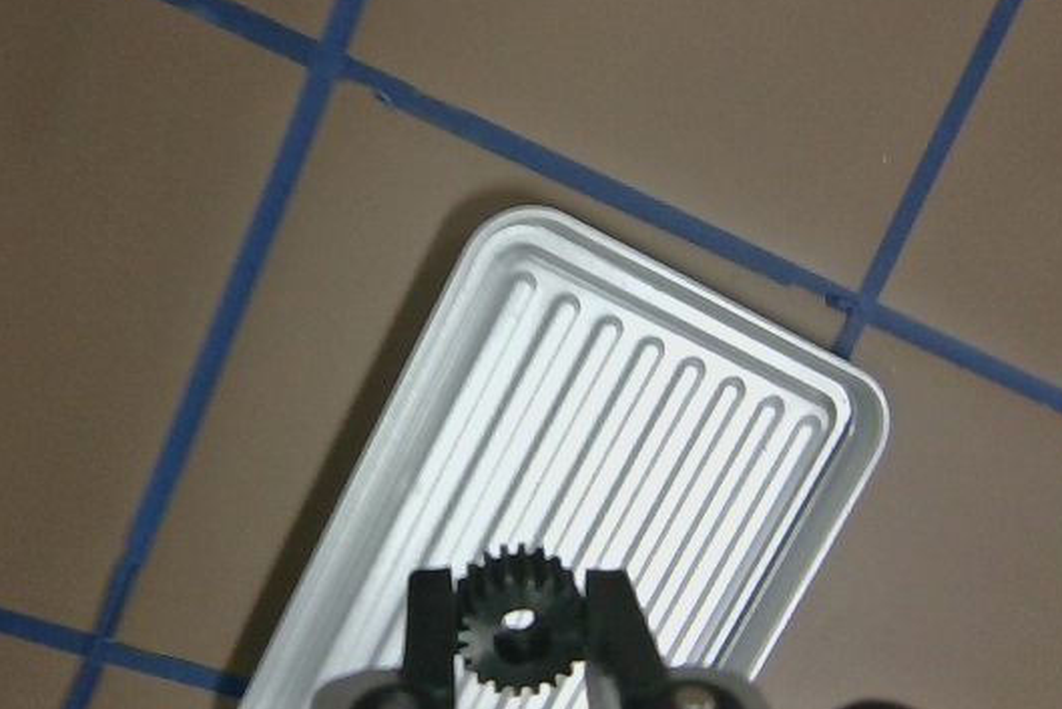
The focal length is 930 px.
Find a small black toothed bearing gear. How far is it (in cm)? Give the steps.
Pixel: (518, 601)
Edges: (516, 551), (525, 687)
Apparent size = √((525 − 516)² + (687 − 551)²) = 136 px
Real size ≈ 2.2 cm
Depth = focal length × real size / apparent size = 930 × 2.2 / 136 = 15.0 cm
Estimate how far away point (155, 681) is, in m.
0.365
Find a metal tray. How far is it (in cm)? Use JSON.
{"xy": [591, 410], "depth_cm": 37.0}
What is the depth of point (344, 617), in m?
0.370
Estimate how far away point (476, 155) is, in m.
0.344
